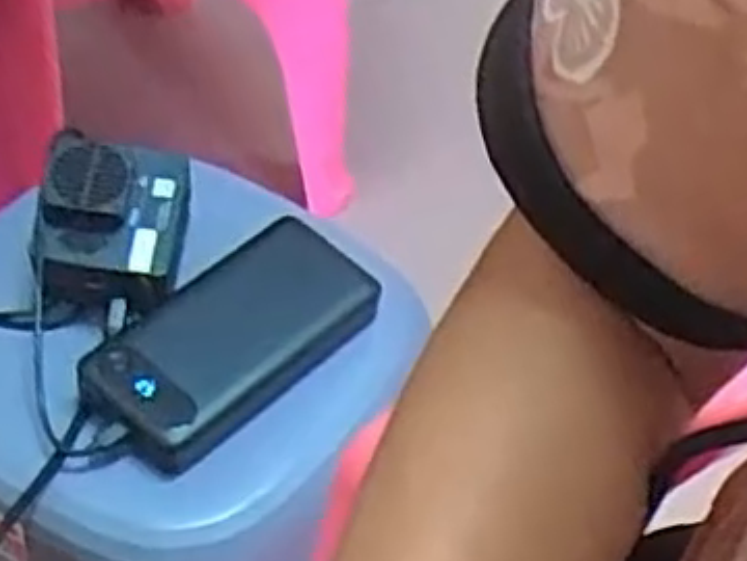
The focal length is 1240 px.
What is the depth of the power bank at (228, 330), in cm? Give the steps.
Opposite edges: (120, 425), (343, 251)
Actual size: about 14.6 cm
Size in the image = sqrt((343 - 120)^2 + (425 - 251)^2) = 283 px
Depth = focal length * actual size / size in the image = 1240 * 14.6 / 283 = 64.0 cm
